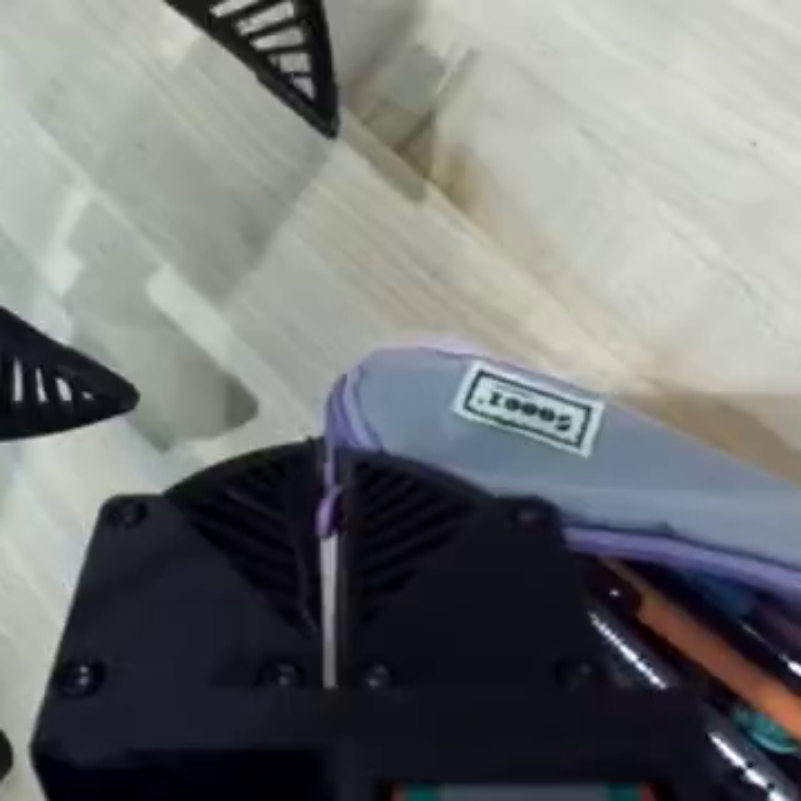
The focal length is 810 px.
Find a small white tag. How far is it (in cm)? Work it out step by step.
Position in the image: (530, 410)
Edge pixels: (462, 386), (597, 431)
Apparent size = √((597 − 462)² + (431 − 386)²) = 142 px
True size ≈ 3.9 cm
Distance = focal length × true size / apparent size = 810 × 3.9 / 142 = 22.2 cm
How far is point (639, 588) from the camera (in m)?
0.231
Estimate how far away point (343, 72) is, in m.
0.310
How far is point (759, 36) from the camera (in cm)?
26.2
